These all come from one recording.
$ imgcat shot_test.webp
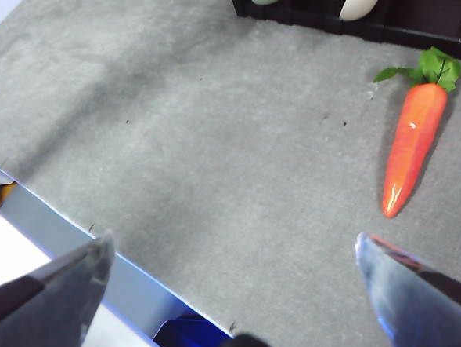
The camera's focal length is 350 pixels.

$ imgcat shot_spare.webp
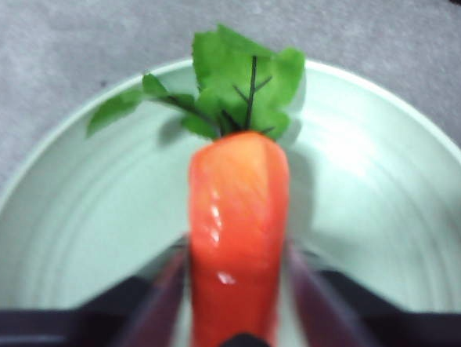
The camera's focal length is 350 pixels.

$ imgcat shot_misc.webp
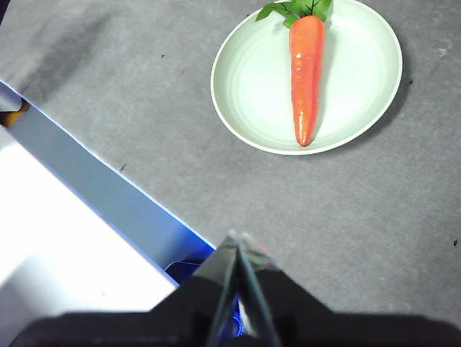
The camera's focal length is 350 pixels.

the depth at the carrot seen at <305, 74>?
36.0 cm

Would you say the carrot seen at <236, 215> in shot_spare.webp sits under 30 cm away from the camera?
yes

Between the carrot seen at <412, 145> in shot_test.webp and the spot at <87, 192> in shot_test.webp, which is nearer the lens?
the carrot seen at <412, 145> in shot_test.webp

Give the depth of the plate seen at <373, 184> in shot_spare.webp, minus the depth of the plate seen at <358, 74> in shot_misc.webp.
-22.8 cm

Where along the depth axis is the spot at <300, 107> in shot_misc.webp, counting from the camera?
35.4 cm

